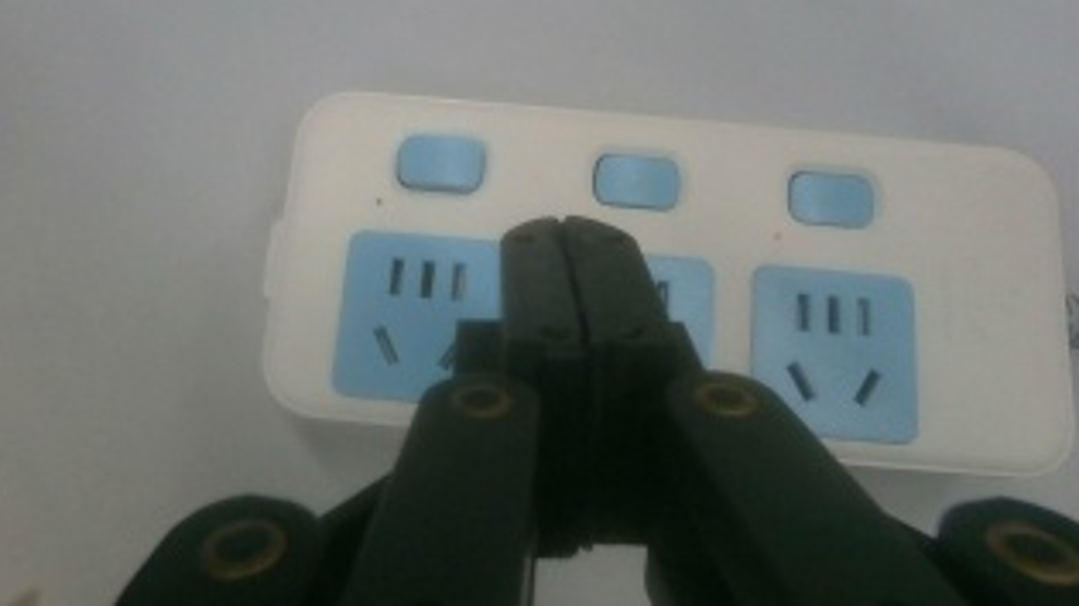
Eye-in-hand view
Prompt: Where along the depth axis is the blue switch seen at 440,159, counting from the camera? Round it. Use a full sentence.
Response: The image puts the blue switch seen at 440,159 at a depth of 6in.

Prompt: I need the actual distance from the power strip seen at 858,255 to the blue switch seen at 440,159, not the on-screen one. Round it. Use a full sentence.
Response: The power strip seen at 858,255 and the blue switch seen at 440,159 are 4in apart.

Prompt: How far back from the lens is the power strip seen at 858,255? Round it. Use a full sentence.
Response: Relative to the camera, the power strip seen at 858,255 sits at a depth of 6in.

